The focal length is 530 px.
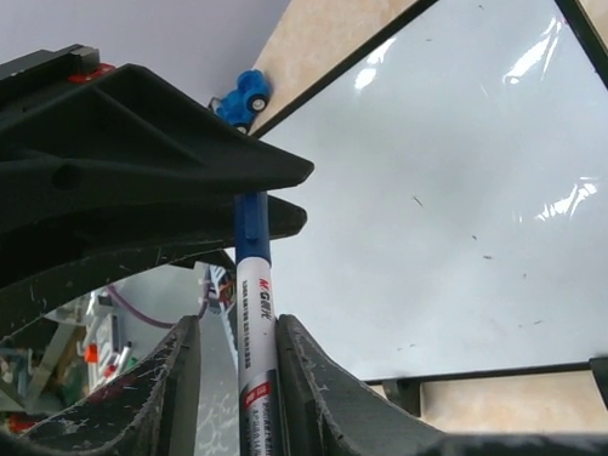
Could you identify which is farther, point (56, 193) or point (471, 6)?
point (471, 6)

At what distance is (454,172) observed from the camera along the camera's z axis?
10.80 inches

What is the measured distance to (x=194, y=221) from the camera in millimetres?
179

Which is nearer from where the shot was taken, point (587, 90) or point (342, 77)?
point (587, 90)

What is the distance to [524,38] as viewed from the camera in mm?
223

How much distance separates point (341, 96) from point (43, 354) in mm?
3876

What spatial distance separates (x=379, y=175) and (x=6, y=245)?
0.200 metres

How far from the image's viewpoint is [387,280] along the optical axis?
0.344 metres

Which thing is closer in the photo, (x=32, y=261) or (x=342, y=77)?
(x=32, y=261)

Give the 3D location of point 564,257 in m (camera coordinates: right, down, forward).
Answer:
(0.126, 0.015, 0.267)

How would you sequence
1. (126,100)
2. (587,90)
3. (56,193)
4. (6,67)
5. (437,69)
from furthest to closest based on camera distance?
(437,69), (587,90), (126,100), (6,67), (56,193)

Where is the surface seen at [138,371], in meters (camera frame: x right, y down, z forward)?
(-0.030, 0.026, 0.092)

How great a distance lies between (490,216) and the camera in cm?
27.7

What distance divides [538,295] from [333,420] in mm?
245

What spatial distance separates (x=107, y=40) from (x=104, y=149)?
0.642 metres

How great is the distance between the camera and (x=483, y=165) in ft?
0.865

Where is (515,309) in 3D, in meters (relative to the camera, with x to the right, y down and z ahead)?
(0.116, 0.046, 0.300)

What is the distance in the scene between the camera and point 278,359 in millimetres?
121

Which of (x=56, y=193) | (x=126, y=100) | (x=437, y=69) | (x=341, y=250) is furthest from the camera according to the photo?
(x=341, y=250)

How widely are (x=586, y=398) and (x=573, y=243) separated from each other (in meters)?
0.116

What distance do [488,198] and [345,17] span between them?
41.0 centimetres

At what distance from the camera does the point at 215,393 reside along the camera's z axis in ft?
2.052

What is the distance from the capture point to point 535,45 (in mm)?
223
